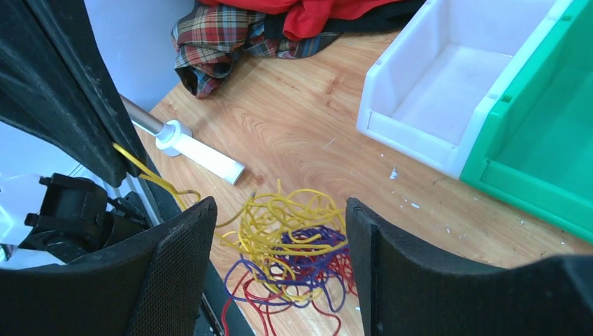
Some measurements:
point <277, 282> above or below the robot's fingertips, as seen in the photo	below
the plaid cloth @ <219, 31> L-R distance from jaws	11.2 cm to the left
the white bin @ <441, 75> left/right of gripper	right
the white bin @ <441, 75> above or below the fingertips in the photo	above
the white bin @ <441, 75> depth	36.0 cm
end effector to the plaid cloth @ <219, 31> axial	38.3 cm
